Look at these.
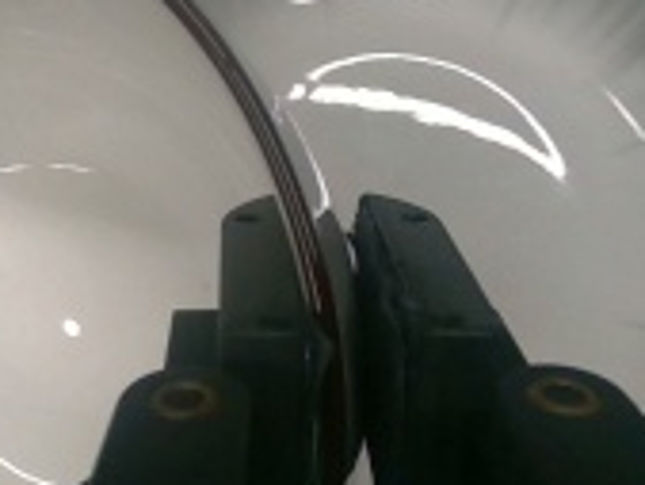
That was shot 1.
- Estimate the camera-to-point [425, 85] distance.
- 8.9 inches from the camera.
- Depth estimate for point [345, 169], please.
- I'd estimate 8.9 inches.
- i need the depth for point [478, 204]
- It's about 8.8 inches away.
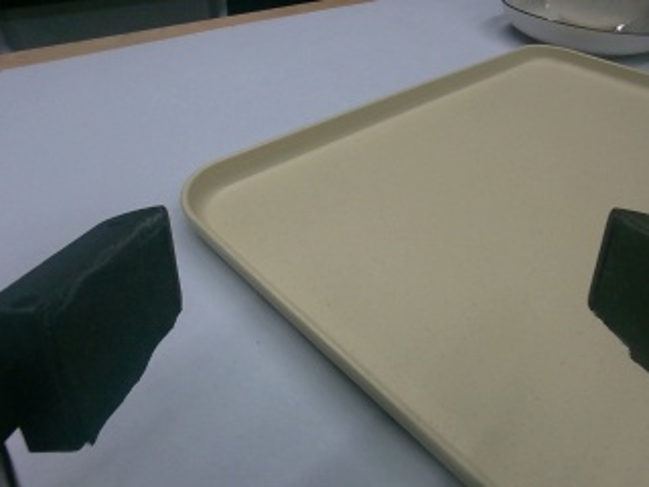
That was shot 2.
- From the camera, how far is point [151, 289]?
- Roughly 3.1 inches.
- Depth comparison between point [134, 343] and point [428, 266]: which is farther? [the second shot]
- I think point [428, 266].
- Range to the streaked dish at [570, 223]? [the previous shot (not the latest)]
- Its depth is about 8.7 inches.
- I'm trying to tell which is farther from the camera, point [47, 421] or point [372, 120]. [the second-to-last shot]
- Point [372, 120] is more distant.
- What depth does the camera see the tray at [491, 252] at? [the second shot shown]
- 8.0 inches.
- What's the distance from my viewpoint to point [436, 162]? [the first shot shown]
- It's 8.9 inches away.
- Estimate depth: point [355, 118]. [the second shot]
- 11.0 inches from the camera.
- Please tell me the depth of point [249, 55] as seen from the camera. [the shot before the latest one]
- Approximately 8.8 inches.
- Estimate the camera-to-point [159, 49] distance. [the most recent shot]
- Roughly 15.7 inches.
